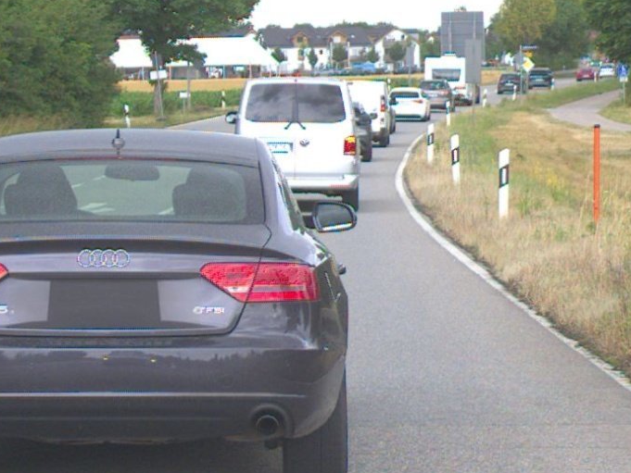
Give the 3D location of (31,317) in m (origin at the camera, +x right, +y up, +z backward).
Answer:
(-1.01, -0.29, -11.25)

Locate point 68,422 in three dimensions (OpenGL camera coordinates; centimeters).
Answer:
(-87, -65, -1116)

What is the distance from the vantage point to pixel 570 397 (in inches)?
648

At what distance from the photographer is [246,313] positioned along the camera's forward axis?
10996 mm

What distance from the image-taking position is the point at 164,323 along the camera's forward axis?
11.3 metres

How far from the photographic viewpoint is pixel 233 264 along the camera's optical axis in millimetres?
11255

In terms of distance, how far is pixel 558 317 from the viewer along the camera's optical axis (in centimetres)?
2285

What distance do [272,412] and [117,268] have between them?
0.74 metres

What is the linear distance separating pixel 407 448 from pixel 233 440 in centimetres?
301

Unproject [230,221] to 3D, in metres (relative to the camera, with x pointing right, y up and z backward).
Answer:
(-0.31, 0.05, -11.70)

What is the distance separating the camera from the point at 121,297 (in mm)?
11234

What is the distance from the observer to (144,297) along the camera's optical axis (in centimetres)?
1123

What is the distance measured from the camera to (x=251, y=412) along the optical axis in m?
11.2

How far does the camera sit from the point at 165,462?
11.5 metres
